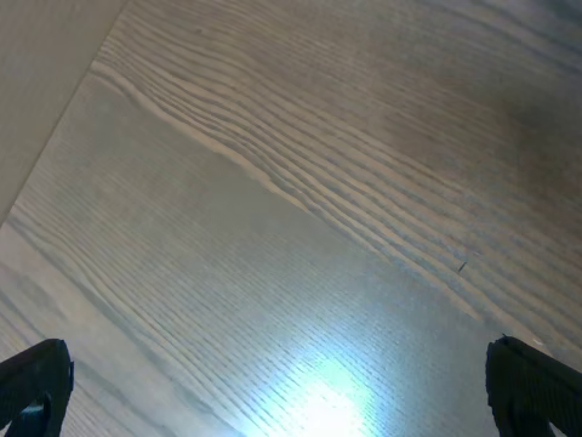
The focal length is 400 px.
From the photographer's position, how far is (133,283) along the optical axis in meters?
0.380

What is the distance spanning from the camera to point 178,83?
0.388 metres

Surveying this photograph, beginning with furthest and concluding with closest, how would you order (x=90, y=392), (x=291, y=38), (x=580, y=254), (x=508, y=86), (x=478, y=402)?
(x=90, y=392) > (x=291, y=38) > (x=508, y=86) > (x=580, y=254) > (x=478, y=402)

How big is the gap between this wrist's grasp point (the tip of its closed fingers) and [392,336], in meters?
0.232

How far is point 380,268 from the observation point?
0.313 meters

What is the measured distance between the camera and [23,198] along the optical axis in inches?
17.10

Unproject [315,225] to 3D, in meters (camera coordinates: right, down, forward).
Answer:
(0.021, 0.006, 0.333)

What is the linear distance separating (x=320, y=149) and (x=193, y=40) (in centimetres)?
17.7

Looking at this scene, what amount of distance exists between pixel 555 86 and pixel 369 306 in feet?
0.709

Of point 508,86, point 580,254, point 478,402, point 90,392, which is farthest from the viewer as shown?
point 90,392

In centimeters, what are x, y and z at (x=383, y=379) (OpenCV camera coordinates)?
(7.2, 12.5, 30.4)

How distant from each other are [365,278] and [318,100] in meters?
0.158

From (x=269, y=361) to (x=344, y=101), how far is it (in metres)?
0.229

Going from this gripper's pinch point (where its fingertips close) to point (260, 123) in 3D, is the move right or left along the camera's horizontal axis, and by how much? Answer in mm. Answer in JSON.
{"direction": "left", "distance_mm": 27}

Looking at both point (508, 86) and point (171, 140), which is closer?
point (508, 86)

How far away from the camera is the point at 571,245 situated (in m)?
0.276

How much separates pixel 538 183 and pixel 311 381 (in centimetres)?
23.2

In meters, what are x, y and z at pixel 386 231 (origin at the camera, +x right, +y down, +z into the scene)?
(0.076, 0.010, 0.315)

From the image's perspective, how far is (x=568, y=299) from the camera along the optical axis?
0.273m

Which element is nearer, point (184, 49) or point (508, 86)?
point (508, 86)

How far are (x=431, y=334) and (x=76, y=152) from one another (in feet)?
1.277

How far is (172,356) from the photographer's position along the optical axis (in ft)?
1.180

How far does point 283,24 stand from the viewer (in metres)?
0.361

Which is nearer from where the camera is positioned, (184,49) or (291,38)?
(291,38)

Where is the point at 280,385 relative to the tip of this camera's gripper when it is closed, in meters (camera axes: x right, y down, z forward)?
(-0.008, 0.105, 0.232)

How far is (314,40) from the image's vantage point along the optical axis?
1.149 feet

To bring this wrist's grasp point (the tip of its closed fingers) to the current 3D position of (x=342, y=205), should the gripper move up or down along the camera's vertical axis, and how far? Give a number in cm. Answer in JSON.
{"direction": "up", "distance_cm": 4.4}
